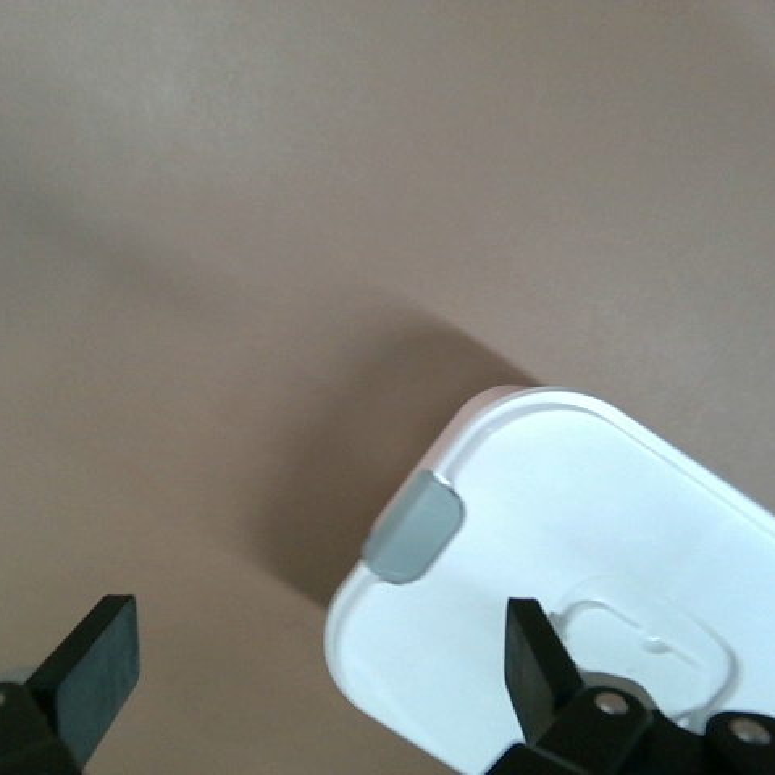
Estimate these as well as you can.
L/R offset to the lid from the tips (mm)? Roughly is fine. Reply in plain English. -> Around 190 mm to the right.
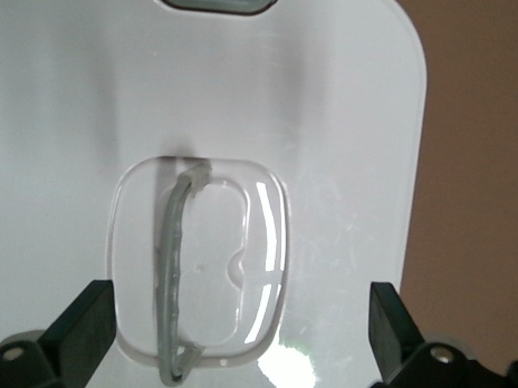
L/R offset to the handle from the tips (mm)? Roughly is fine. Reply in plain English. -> Around 39 mm to the left.
